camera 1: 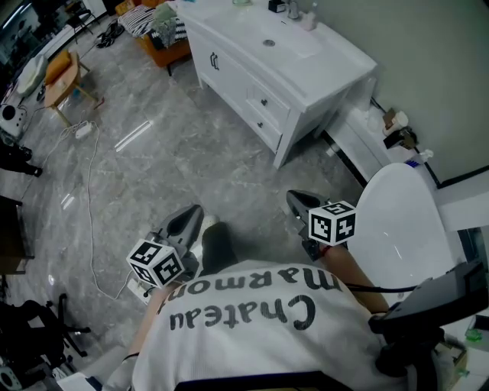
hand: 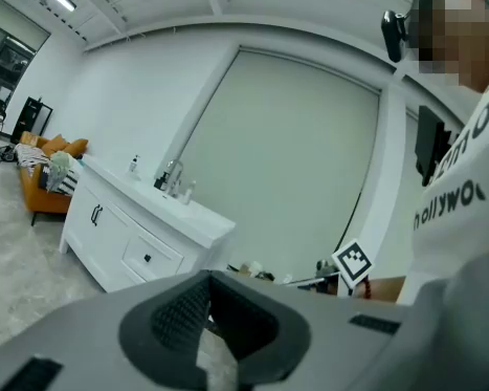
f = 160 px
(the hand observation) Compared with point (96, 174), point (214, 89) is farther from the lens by 2.3 feet.
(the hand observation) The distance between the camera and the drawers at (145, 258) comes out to 2.0 feet.
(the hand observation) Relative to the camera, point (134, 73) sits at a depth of 4.6 feet.
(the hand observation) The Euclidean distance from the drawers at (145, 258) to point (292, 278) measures 3.7 feet.
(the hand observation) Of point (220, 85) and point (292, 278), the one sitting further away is point (220, 85).
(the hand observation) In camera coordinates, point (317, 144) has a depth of 4.2 feet.
